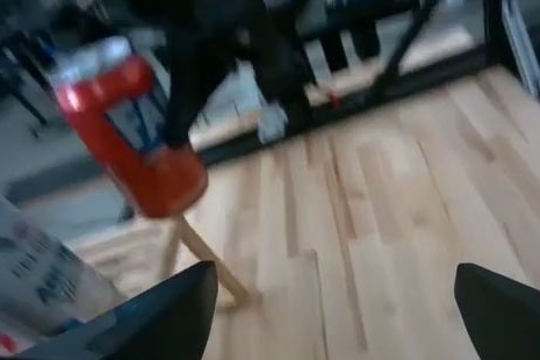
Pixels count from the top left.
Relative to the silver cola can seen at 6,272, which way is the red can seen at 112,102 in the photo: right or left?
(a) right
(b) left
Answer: (a) right
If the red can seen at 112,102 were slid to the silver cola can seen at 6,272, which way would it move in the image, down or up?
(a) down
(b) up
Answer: (a) down
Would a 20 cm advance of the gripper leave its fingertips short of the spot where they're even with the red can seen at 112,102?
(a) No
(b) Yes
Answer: (a) No
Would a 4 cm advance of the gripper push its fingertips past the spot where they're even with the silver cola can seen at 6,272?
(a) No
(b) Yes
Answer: (a) No
